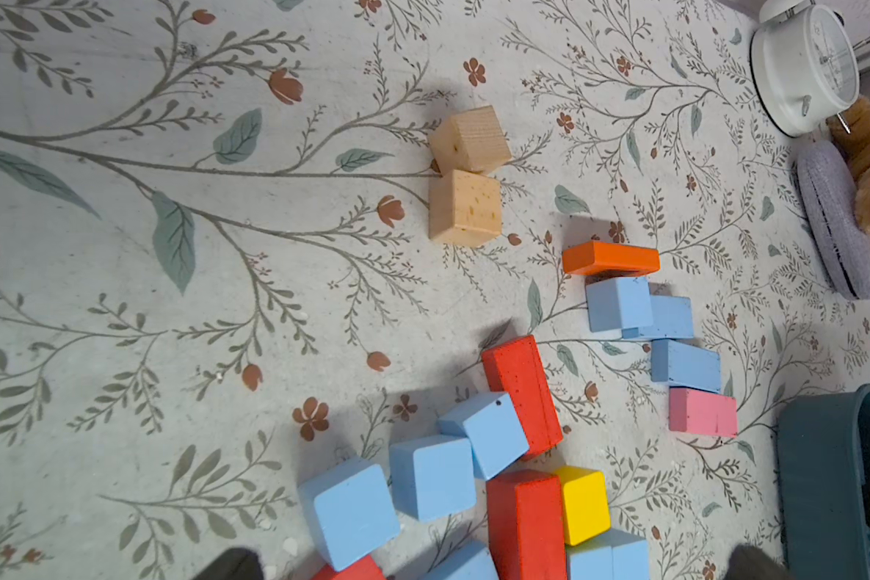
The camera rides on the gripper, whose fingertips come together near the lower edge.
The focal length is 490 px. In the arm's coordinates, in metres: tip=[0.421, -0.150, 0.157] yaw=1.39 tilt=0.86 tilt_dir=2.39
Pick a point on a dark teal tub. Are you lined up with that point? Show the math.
Dark teal tub: at (818, 505)
Going straight down, the gripper lands at: (338, 487)
Error right in the image ≈ 0.373 m
Error up in the image ≈ -0.042 m
Image right, in the arm's axes = (cos(yaw), sin(yaw)) = (cos(1.39), sin(1.39)) = (0.180, 0.984)
Image up, in the arm's axes = (-sin(yaw), cos(yaw)) = (-0.984, 0.180)
Move = error right · image right + error up · image up = 0.373 · (0.180, 0.984) + (-0.042) · (-0.984, 0.180) = (0.108, 0.359) m
New position = tip + move = (0.421, -0.150) + (0.108, 0.359) = (0.529, 0.209) m
Distance to move = √(0.108² + 0.359²) = 0.375 m
Lined up (within 0.02 m)? 0.375 ≥ 0.02, so no
